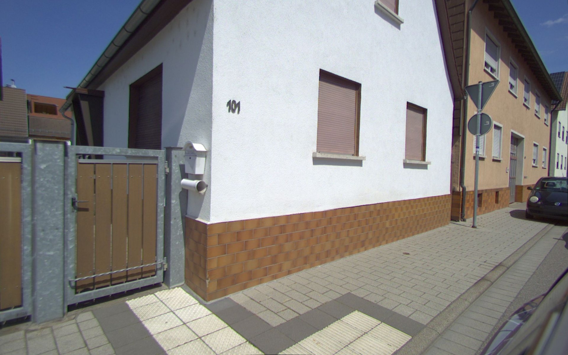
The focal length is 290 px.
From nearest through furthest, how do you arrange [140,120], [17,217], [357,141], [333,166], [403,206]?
[17,217] → [333,166] → [357,141] → [140,120] → [403,206]

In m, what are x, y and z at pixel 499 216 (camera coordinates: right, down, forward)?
(7.27, 1.35, 9.74)

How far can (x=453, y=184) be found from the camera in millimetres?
8672

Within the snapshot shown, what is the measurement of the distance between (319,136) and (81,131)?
6.82 metres

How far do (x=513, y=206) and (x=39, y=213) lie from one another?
15.6 meters

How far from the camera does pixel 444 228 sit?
24.4 feet

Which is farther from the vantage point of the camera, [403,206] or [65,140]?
[403,206]

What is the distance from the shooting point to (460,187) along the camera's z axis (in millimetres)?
8788

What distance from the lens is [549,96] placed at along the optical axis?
20156 mm

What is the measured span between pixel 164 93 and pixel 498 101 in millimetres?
12366

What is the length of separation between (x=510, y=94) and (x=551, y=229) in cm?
689

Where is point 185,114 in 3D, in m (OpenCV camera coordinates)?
(-1.20, -0.72, 3.71)

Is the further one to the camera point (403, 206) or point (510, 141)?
point (510, 141)

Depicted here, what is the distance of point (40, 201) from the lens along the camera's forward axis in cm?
266

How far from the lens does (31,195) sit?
2660 millimetres

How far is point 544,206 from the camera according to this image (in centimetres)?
928

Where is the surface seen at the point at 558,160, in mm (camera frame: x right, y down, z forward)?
(23595, -1091, 24857)

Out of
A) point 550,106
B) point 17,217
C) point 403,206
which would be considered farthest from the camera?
point 550,106

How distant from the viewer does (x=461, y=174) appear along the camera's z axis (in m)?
8.77

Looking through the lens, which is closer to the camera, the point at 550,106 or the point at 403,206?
the point at 403,206

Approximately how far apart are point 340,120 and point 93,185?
11.6ft

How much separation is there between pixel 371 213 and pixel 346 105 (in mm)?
1933

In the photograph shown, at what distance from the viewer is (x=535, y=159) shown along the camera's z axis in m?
17.1
